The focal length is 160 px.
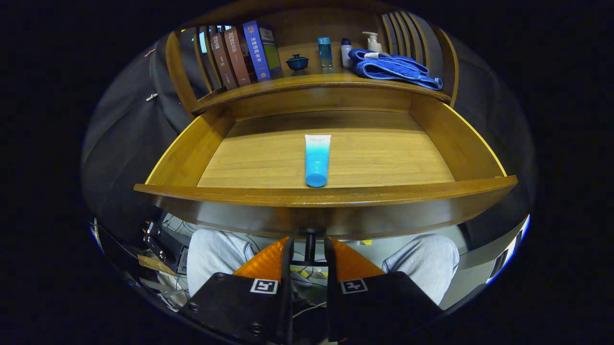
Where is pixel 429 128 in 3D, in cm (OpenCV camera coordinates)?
(26.2, -12.7, 25.4)

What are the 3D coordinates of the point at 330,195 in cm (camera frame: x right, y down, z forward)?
(1.2, 1.1, 9.3)

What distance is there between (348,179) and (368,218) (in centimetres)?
13.3

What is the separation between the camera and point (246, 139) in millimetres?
324

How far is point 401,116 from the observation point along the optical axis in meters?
0.322

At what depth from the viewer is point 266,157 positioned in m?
0.280

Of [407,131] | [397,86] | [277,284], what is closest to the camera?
[277,284]

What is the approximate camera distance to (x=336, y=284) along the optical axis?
0.202ft

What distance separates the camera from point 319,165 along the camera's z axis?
0.218m

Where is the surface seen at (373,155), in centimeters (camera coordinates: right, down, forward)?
(11.1, -4.8, 25.7)

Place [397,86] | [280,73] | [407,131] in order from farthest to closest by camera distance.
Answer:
[280,73] → [407,131] → [397,86]

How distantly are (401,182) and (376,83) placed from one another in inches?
7.39

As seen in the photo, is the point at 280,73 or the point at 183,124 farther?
the point at 183,124

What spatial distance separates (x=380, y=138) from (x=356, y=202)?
0.249m

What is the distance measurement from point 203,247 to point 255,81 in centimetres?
46.8

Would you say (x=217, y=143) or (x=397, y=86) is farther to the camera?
(x=217, y=143)

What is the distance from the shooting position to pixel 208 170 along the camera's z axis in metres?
0.282

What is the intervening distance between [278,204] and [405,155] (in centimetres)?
25.5

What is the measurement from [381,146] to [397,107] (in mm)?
175

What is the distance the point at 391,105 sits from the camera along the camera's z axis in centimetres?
31.5

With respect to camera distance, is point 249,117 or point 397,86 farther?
point 249,117

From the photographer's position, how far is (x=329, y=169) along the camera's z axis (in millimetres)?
248

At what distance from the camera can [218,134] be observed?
0.316 meters
